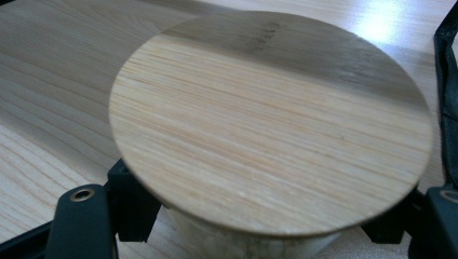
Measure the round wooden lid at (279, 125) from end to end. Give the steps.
Real size ≈ 5.8 cm
Edge pixels: (113, 92), (429, 155)
Apparent size = √((429 - 113)² + (155 - 92)²) = 322 px
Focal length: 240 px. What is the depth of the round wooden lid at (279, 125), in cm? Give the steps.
Depth = focal length × real size / apparent size = 240 × 5.8 / 322 = 4.3 cm
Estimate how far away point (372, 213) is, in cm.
3.3
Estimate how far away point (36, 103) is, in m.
0.167
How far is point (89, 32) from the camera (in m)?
0.231
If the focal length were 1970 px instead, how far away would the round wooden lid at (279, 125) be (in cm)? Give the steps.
Depth = focal length × real size / apparent size = 1970 × 5.8 / 322 = 35.5 cm
